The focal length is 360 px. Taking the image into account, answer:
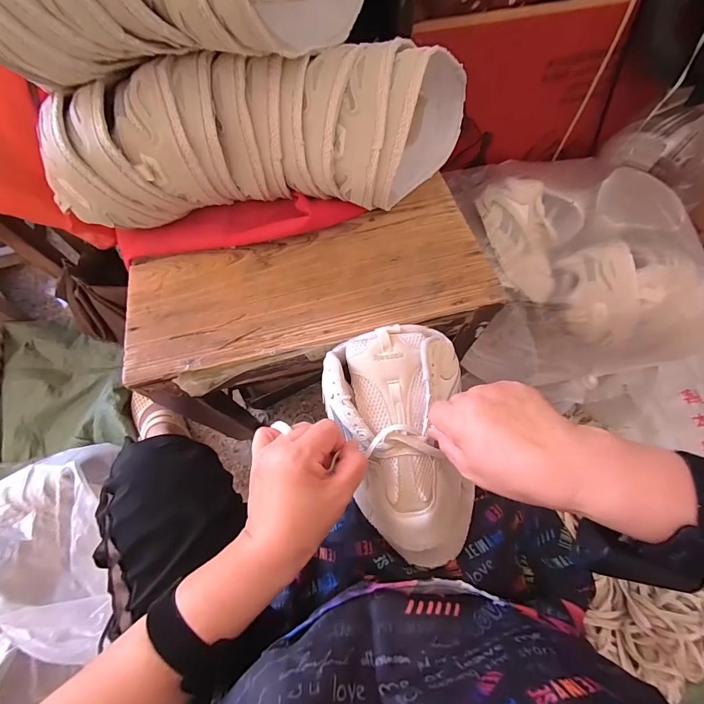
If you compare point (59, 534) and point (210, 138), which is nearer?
point (210, 138)

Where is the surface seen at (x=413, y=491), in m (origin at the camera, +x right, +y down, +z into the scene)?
(0.055, 0.123, 0.315)

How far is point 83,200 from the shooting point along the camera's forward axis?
36.9 centimetres

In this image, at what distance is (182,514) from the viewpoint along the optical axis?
33.9 cm

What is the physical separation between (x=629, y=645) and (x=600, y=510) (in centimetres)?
54.6

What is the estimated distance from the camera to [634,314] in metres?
0.490

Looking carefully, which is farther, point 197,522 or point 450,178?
point 450,178

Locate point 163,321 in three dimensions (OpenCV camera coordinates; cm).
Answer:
(-21.0, -3.4, 39.7)

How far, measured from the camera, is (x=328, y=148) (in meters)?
0.345

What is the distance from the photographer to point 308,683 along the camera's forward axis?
0.201 meters

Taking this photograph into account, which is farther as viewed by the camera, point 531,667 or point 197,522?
point 197,522

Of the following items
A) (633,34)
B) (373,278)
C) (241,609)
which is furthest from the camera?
(633,34)

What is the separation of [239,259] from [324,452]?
260mm

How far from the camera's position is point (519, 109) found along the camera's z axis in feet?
2.158

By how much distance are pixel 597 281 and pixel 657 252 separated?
91mm

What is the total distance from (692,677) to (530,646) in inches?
21.23

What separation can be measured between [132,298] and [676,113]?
964 mm

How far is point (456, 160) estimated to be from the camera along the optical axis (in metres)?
0.681

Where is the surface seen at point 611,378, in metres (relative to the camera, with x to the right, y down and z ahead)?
(0.485, 0.049, 0.665)

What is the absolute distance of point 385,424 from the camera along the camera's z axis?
0.339m

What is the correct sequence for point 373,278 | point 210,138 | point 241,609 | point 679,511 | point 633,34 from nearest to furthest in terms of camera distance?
1. point 679,511
2. point 241,609
3. point 210,138
4. point 373,278
5. point 633,34

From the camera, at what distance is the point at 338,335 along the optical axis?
15.29 inches

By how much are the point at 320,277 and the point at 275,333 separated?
8.7 centimetres
